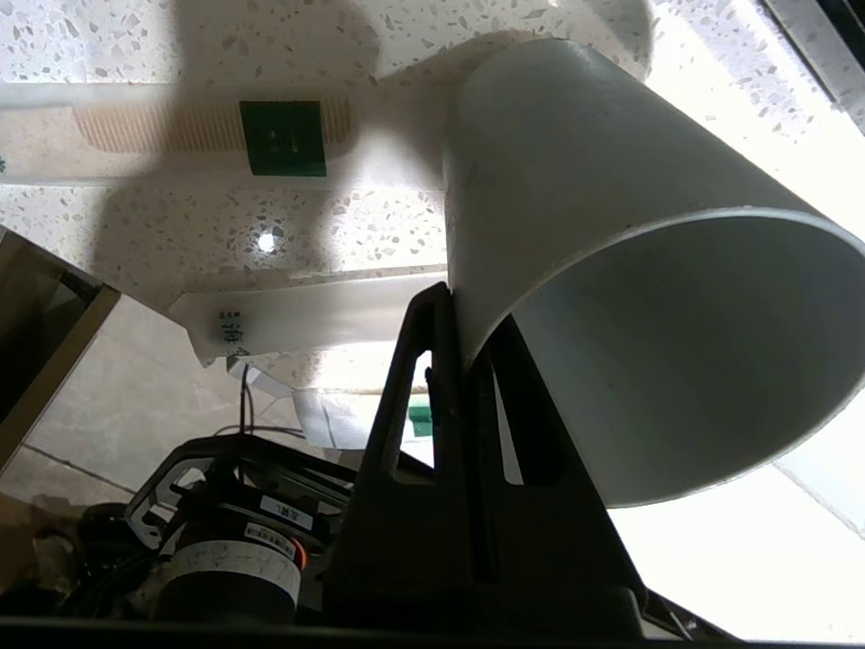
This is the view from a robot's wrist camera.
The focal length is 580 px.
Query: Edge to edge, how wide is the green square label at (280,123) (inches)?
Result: 1.1
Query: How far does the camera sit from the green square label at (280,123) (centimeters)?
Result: 21.1
